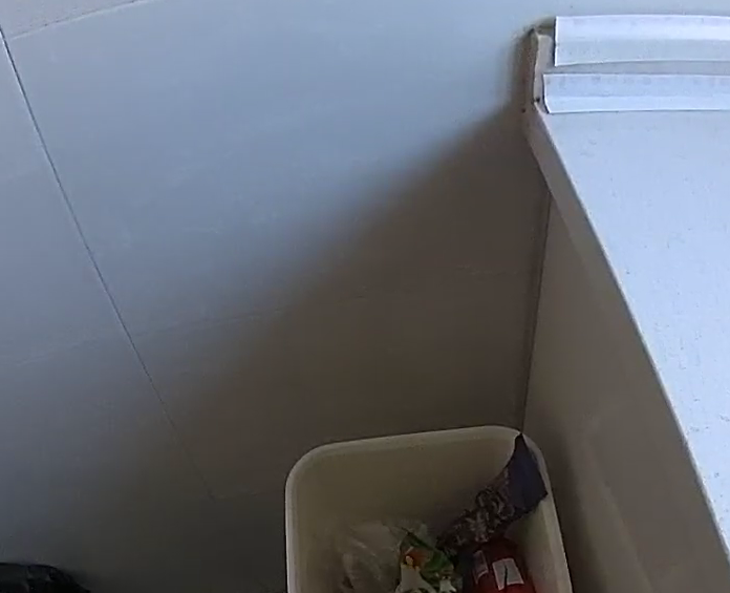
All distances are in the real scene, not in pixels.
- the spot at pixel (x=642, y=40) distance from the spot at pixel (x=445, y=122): 5.3 inches
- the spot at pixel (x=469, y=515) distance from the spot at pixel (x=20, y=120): 18.0 inches
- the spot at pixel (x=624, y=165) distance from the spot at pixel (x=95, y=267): 14.1 inches
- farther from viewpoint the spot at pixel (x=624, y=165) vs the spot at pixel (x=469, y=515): the spot at pixel (x=469, y=515)
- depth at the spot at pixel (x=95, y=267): 20.9 inches
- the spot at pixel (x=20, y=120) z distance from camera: 17.3 inches
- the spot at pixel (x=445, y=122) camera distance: 19.4 inches
